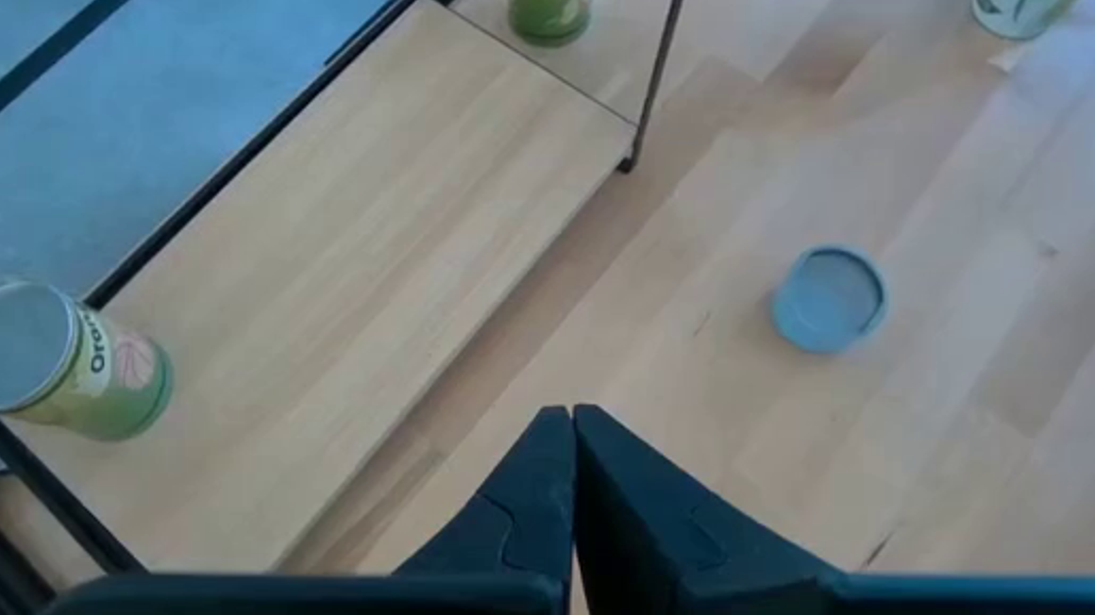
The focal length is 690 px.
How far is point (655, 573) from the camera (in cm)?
6.3
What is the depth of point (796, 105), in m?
0.525
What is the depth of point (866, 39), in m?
0.543
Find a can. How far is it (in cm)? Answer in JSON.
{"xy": [37, 360], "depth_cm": 32.9}
